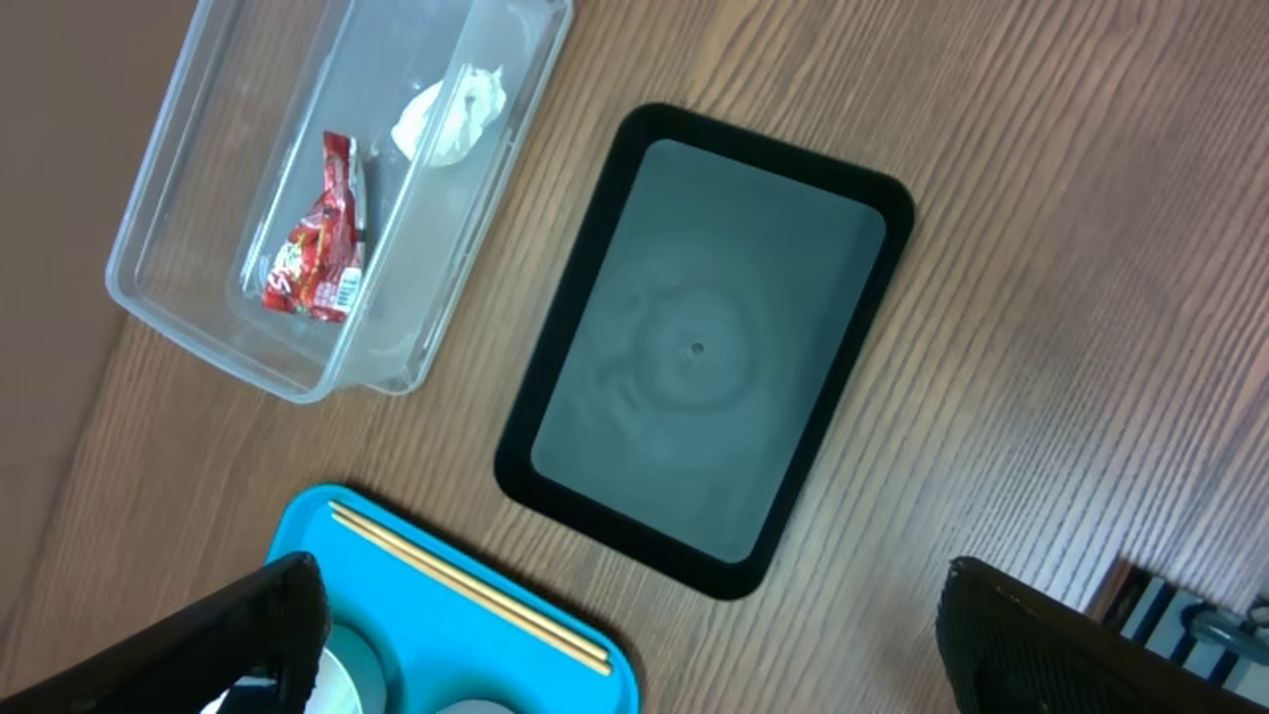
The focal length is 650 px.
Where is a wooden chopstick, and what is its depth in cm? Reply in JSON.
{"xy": [468, 586], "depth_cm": 46.4}
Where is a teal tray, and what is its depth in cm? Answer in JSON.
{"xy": [461, 655], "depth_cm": 47.1}
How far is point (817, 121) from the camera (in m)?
0.412
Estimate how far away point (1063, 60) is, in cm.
37.9
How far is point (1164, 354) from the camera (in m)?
0.368
